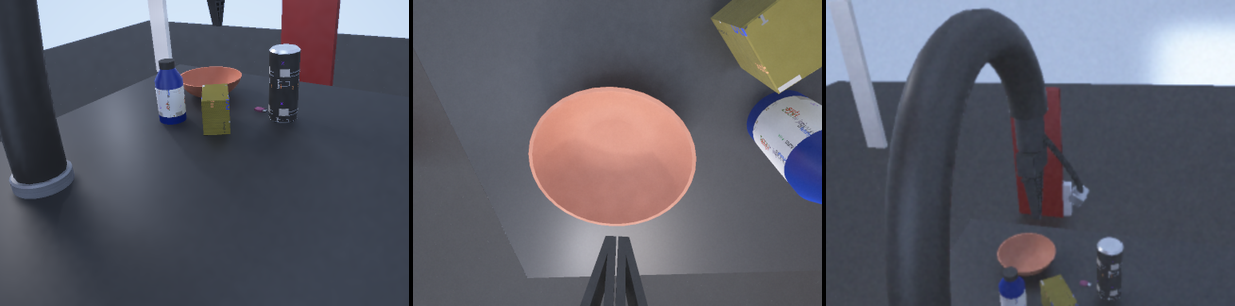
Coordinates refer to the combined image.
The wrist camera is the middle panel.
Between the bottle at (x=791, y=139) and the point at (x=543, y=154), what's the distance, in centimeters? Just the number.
19
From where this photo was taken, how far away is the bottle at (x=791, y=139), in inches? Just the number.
7
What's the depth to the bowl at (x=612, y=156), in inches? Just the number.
10
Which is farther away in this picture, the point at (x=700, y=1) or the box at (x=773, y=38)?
point at (x=700, y=1)
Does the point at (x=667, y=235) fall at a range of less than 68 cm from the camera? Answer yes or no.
Yes
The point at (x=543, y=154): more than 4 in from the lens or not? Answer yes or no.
Yes
